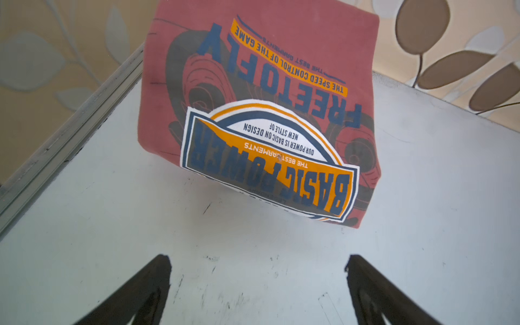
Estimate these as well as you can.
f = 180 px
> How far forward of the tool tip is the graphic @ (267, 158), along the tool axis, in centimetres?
9.3 cm
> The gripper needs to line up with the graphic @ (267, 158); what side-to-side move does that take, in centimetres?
1.0 cm right
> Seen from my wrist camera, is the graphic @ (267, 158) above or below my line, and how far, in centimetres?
1.4 cm up
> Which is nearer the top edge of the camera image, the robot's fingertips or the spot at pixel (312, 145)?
the spot at pixel (312, 145)
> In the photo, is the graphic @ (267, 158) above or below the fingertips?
above
